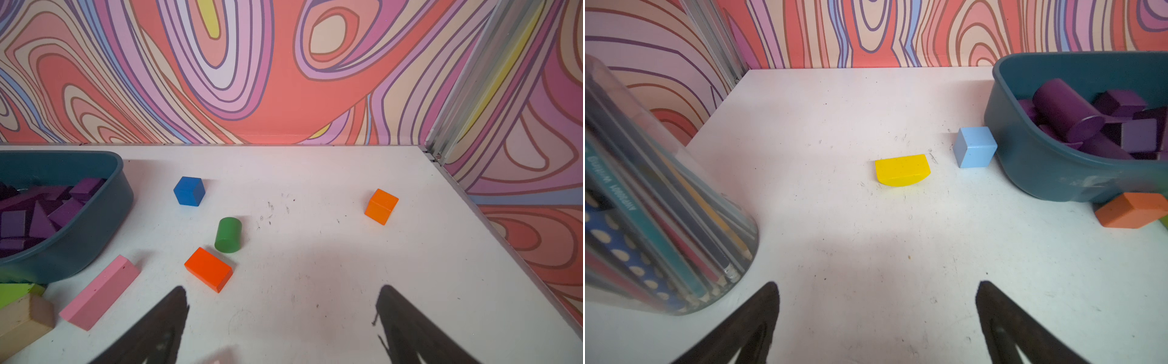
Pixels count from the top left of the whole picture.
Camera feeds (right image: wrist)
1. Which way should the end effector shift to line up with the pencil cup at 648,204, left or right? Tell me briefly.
left
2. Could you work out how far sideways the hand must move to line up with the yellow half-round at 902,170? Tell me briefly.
I'd say 2.5 cm right.
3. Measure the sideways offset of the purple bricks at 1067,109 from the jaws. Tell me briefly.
It's 17.5 cm right.
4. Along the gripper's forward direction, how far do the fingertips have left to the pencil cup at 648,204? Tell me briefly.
Approx. 2.3 cm.
